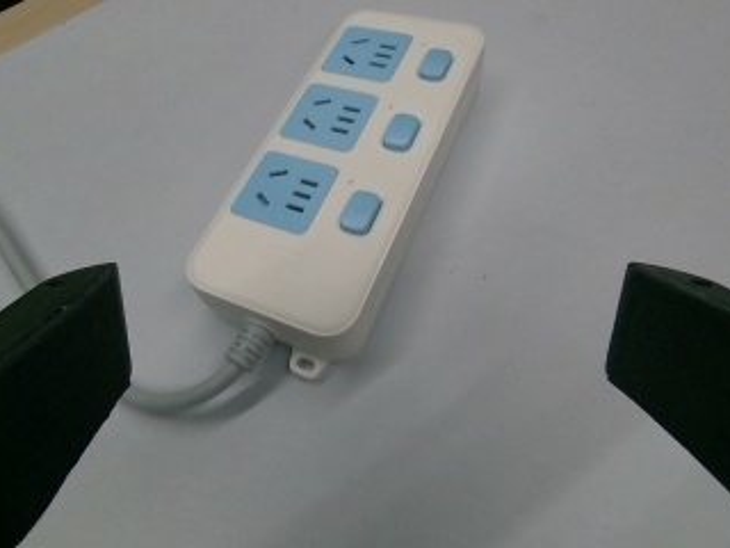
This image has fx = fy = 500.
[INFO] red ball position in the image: Not in view.
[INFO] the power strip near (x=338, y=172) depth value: 19.7 cm.
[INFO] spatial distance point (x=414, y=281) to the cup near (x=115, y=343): No cup in this image.
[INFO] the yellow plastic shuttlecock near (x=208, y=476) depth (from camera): Not in the image.
